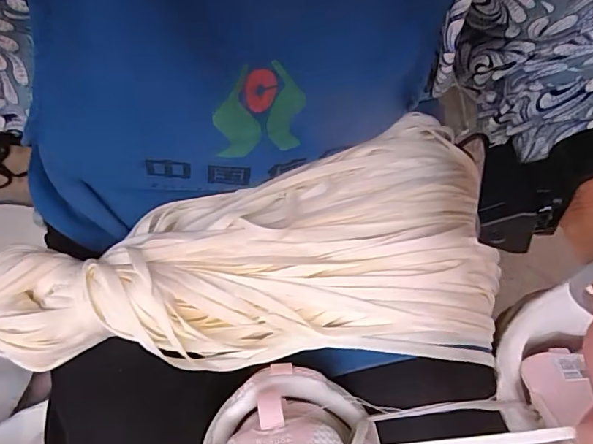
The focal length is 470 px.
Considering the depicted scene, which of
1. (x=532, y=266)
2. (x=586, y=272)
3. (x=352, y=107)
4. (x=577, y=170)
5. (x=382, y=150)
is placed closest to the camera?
(x=586, y=272)

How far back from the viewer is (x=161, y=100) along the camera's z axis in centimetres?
26.0

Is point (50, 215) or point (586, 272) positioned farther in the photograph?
point (50, 215)

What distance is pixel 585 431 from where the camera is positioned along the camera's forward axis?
21.5 centimetres

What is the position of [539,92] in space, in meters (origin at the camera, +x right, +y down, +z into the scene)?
(0.147, -0.079, 0.291)

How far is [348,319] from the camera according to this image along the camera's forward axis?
33.4cm

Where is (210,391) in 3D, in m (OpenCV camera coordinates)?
(-0.063, 0.124, 0.338)

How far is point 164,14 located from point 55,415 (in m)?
0.30

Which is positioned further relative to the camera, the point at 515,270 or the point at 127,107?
the point at 515,270

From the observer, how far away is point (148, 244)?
0.32m

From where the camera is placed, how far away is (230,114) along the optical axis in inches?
10.81

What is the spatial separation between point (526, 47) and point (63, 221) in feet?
1.21

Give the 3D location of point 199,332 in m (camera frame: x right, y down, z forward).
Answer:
(-0.065, 0.075, 0.311)

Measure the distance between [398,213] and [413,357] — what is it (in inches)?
3.97

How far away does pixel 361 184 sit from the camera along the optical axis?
1.150 ft

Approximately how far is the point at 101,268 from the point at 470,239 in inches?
10.30

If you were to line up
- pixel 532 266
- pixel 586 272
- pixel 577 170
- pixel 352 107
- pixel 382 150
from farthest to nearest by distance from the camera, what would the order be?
pixel 532 266, pixel 382 150, pixel 352 107, pixel 577 170, pixel 586 272

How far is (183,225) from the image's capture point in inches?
13.23

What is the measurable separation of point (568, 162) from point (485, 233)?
58mm

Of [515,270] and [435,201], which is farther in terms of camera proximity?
[515,270]

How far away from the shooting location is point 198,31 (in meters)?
0.23

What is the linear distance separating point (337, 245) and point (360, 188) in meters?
0.05

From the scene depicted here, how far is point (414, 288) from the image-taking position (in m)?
0.33
